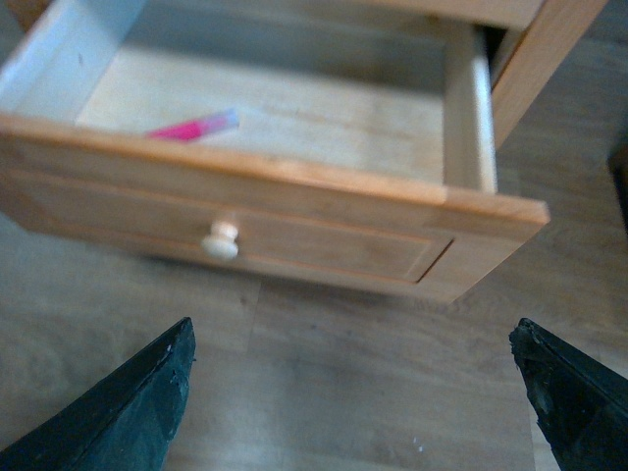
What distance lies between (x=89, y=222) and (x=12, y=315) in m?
0.391

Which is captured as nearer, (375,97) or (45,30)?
(45,30)

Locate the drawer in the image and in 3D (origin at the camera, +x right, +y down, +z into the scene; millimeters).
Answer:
(294, 222), at (-12, -11, 243)

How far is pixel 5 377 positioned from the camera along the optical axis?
515mm

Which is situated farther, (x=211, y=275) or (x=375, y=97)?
(x=211, y=275)

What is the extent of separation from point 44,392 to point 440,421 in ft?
1.747

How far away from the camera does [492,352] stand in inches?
22.95

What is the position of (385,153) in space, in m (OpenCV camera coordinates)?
(0.064, -0.079, 0.357)

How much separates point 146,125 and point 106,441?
340 millimetres

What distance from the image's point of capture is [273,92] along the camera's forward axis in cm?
38.0

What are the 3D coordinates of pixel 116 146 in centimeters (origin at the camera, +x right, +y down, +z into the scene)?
(-10.5, -5.0, 20.6)

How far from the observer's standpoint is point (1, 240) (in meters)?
0.603

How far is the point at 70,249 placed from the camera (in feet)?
1.991

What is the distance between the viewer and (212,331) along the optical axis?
566mm

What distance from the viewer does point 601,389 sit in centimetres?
7.2

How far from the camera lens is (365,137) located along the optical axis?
364 mm

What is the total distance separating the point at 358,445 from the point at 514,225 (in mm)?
417
